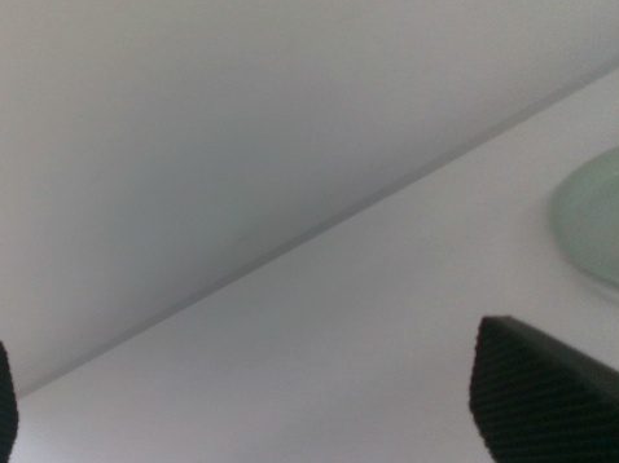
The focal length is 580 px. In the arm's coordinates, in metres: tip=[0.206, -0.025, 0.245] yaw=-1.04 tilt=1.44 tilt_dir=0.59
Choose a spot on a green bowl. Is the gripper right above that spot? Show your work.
Green bowl: pixel (600, 217)
Where the gripper would land: below the image
Gap right in the image ≈ 0.207 m
Gap up in the image ≈ 0.297 m
Image right, in the arm's axes = (cos(yaw), sin(yaw)) = (cos(-1.04), sin(-1.04)) = (0.506, -0.862)
Image up, in the arm's axes = (-sin(yaw), cos(yaw)) = (0.862, 0.506)
Move = gap right · image right + gap up · image up = 0.207 · (0.506, -0.862) + 0.297 · (0.862, 0.506) = (0.361, -0.028) m
New position = tip + move = (0.206, -0.025) + (0.361, -0.028) = (0.567, -0.053) m
Distance to move = √(0.361² + (-0.028)²) = 0.362 m
Lined up (within 0.02 m)? 0.362 ≥ 0.02, so no
